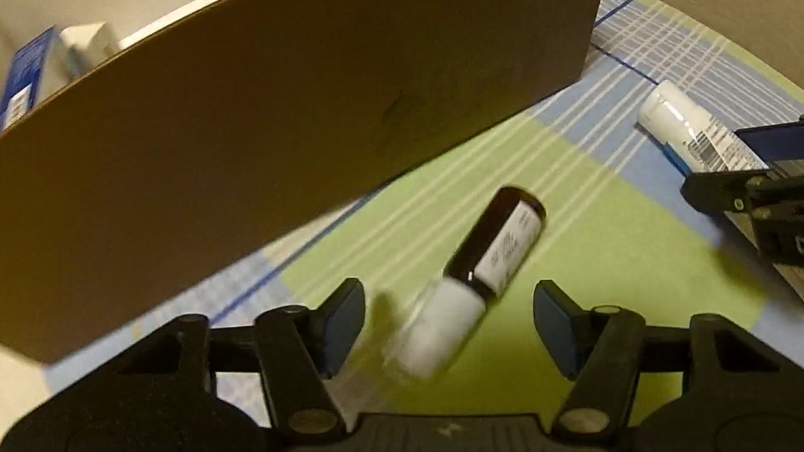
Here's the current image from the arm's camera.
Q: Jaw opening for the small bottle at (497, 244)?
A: 2.2 centimeters
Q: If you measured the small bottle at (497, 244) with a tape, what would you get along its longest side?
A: 8.4 centimeters
